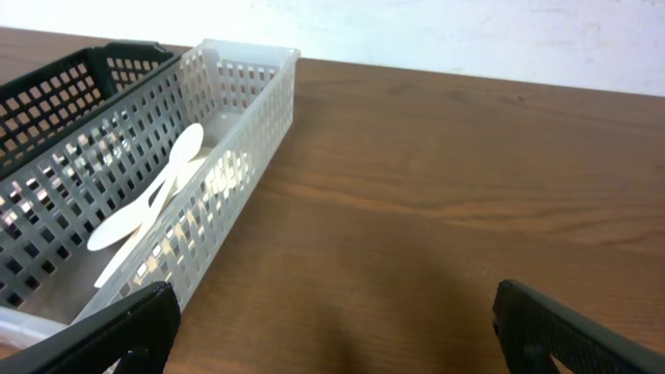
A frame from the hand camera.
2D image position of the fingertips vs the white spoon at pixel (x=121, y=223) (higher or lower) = lower
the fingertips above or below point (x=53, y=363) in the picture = above
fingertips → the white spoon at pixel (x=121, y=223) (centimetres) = 25.8
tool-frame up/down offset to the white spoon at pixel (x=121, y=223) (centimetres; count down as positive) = 7.6
